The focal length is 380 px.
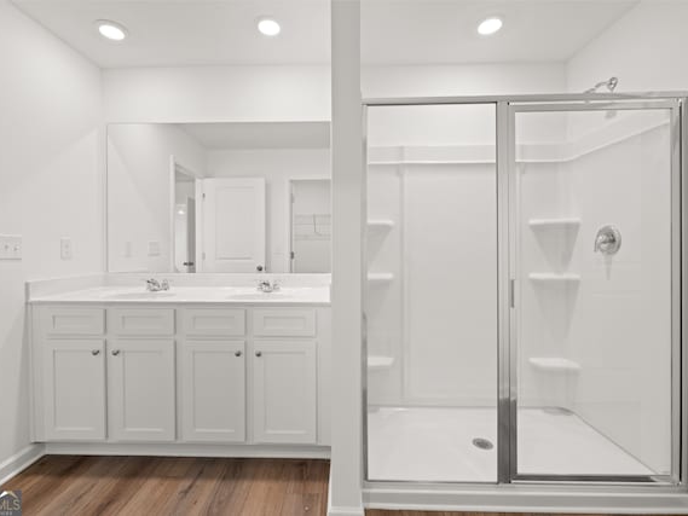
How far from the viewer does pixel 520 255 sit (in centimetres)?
187

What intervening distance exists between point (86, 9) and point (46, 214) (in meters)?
1.16

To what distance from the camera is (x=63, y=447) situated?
214cm

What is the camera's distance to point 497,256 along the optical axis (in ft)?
6.11

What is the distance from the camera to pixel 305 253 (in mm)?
2637

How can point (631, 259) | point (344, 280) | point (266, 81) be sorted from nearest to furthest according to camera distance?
point (344, 280)
point (631, 259)
point (266, 81)

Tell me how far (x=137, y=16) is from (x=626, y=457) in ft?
11.2

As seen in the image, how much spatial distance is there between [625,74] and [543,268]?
1.23 meters

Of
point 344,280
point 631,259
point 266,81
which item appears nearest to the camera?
point 344,280

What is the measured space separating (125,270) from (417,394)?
2146 mm

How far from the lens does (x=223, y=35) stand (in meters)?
2.28

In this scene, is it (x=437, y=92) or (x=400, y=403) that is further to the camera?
(x=437, y=92)

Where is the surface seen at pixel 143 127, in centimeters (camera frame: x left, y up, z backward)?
(142, 92, -266)

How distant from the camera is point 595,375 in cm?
202

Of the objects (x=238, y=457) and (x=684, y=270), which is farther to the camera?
(x=238, y=457)

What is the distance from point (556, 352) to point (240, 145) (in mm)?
2287

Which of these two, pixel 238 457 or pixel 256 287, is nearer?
pixel 238 457

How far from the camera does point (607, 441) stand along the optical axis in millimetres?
1972

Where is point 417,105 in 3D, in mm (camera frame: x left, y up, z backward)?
(-338, 704, -1791)

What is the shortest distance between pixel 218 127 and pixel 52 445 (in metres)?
2.18

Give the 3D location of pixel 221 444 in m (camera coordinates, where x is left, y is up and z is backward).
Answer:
(0.68, -1.04, -2.13)

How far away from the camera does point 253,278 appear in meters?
2.67

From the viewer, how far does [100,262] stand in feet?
8.71
